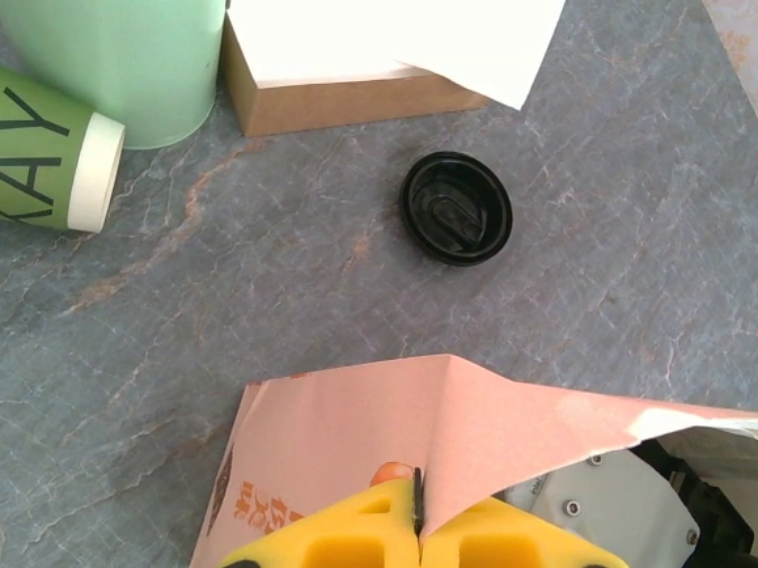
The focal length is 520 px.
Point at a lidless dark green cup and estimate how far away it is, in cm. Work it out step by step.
Location: (59, 147)
Edges: (40, 226), (63, 95)
Size in pixels = √((63 − 40)² + (226 − 95)²) = 133 px
True size ≈ 6.4 cm
Distance = focal length × true size / size in pixels = 520 × 6.4 / 133 = 25.0 cm
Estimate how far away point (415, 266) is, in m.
0.38
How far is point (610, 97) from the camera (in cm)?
51.5
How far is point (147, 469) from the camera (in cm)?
28.7
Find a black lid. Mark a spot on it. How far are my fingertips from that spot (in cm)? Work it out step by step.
Where the fingertips would meet: at (419, 505), depth ≈ 9.4 cm
Black lid: at (454, 203), depth ≈ 40.5 cm
Ahead = object depth − fingertip depth = 40.5 − 9.4 = 31.1 cm
Right of the fingertips ≈ 3.2 cm
Down from the fingertips ≈ -12.3 cm
Total distance = √(ahead² + right² + down²) = √(31.1² + 3.2² + (-12.3)²) = 33.6 cm
